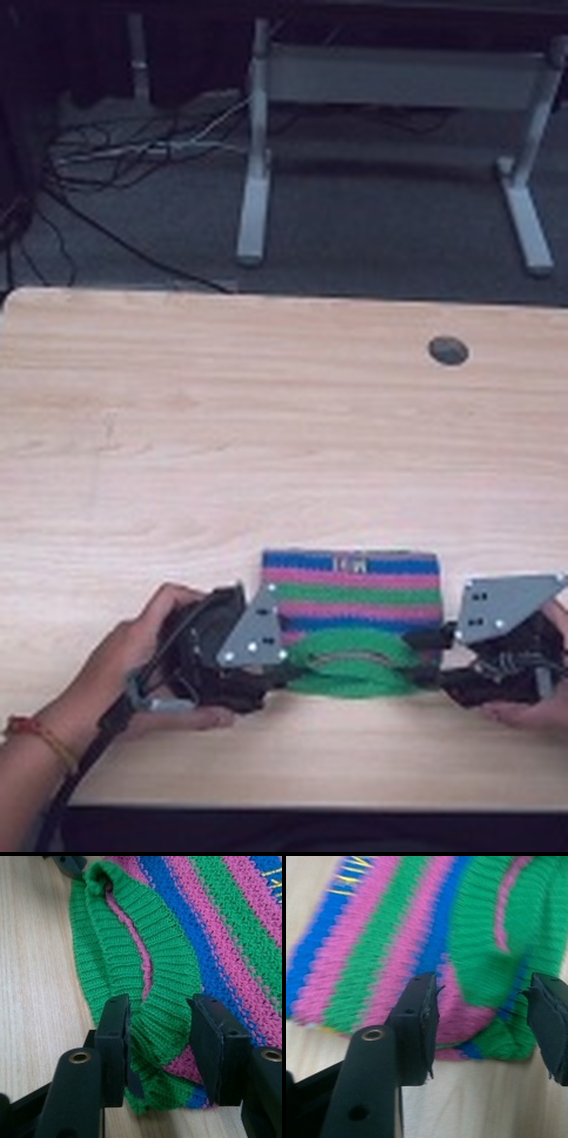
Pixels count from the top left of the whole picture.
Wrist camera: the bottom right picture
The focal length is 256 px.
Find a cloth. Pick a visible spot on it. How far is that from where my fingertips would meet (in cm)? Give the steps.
Where the fingertips would meet: pixel (487, 1001), depth ≈ 11.2 cm
Cloth: pixel (393, 932), depth ≈ 14.7 cm
Forward = object depth - fingertip depth = 14.7 - 11.2 = 3.5 cm
Right of the fingertips ≈ -5.1 cm
Down from the fingertips ≈ -3.9 cm
Straight-line distance = √(forward² + right² + down²) = √(3.5² + (-5.1)² + (-3.9)²) = 7.3 cm
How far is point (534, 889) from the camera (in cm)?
14.1
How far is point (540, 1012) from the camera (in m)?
0.092
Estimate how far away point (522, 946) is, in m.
0.130
